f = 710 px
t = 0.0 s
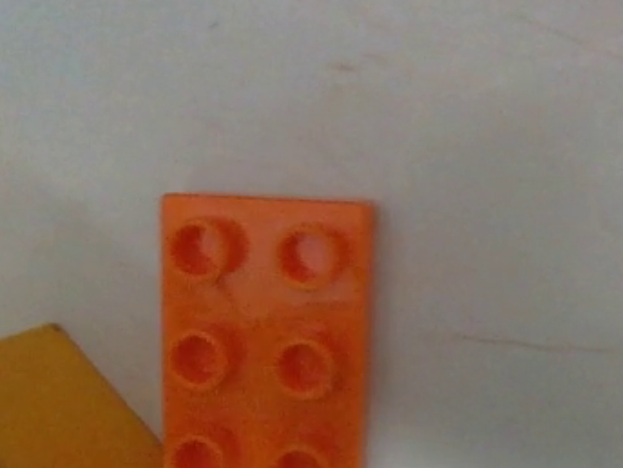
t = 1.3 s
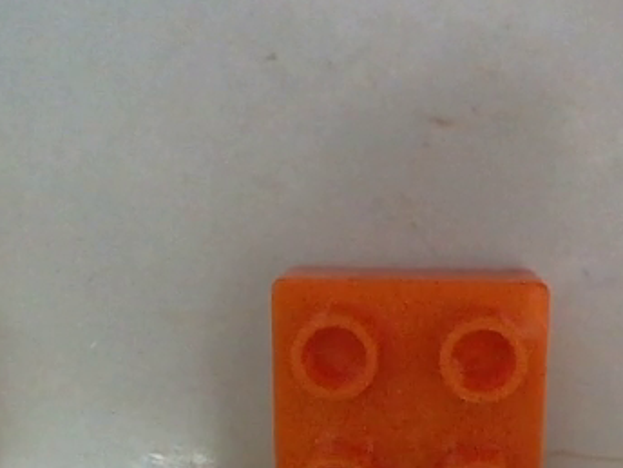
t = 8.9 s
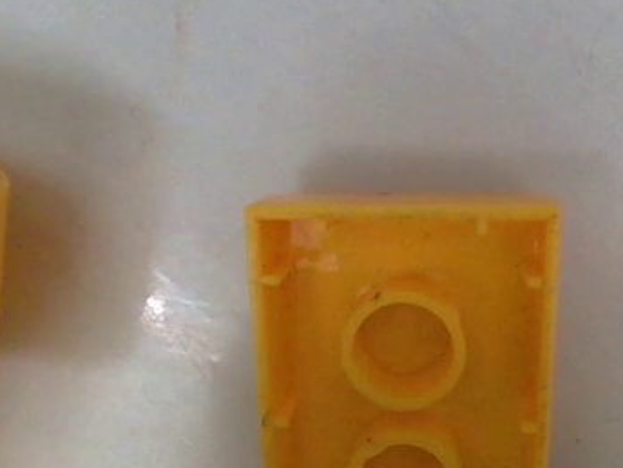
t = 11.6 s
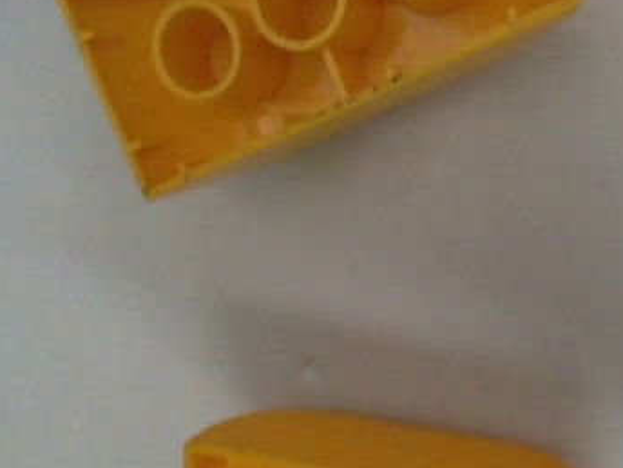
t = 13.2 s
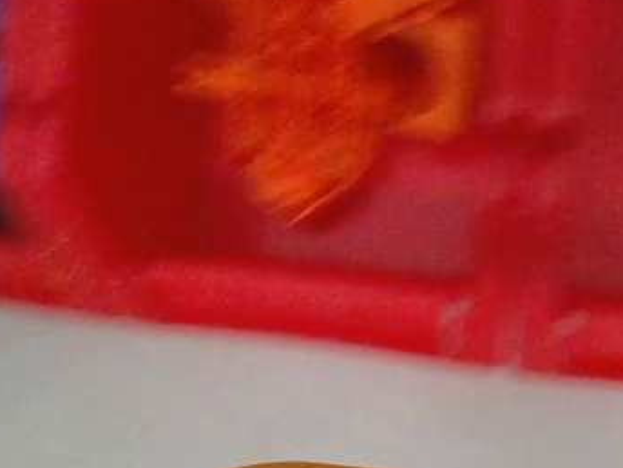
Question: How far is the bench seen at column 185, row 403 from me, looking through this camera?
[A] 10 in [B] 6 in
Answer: A

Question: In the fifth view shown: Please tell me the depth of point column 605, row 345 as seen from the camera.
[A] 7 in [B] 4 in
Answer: A

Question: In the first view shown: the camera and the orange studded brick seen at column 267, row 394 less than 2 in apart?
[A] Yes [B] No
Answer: B

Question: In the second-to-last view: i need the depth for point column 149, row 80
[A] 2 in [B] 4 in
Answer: B

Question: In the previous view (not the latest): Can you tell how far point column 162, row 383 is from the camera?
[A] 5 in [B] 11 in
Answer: A

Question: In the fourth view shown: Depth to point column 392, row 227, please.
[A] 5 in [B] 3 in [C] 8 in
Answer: A

